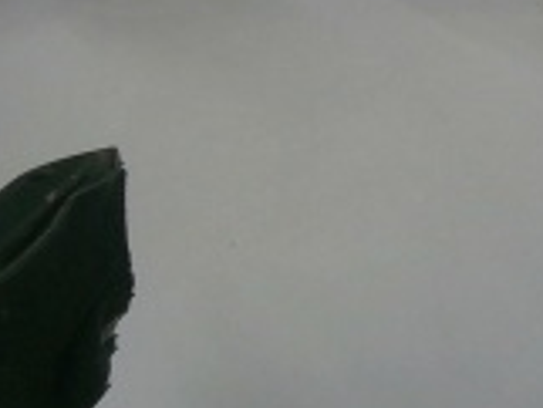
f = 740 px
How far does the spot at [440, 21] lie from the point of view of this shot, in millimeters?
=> ~294 millimeters
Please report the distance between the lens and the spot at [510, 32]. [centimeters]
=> ~28.1 centimeters
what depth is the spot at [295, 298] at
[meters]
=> ~0.202 meters
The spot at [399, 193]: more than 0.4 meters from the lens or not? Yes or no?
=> no
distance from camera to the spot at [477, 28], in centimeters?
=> ~28.7 centimeters
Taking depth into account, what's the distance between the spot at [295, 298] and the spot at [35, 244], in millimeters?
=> ~132 millimeters
